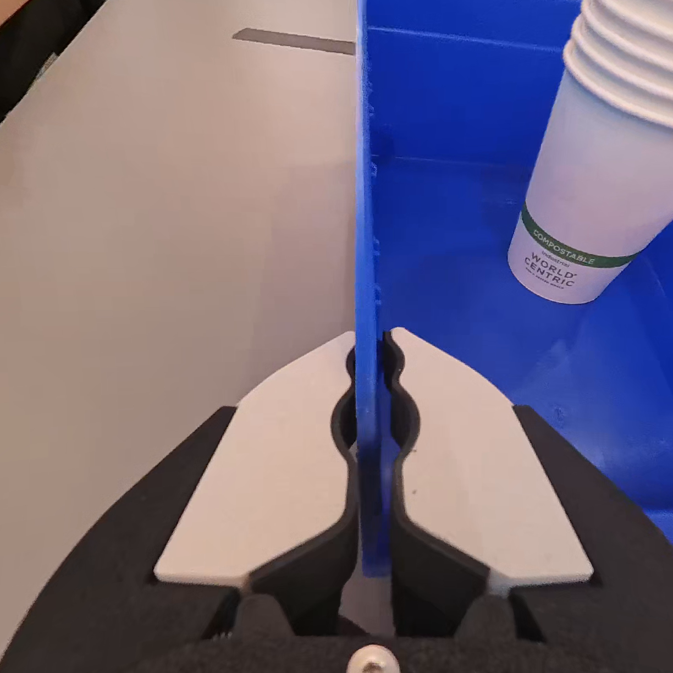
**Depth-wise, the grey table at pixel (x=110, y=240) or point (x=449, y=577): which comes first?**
point (x=449, y=577)

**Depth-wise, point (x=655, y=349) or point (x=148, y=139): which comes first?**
point (x=655, y=349)

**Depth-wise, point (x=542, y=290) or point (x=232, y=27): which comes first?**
point (x=542, y=290)

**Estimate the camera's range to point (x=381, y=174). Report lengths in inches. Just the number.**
12.3

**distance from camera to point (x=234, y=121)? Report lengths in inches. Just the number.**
13.7

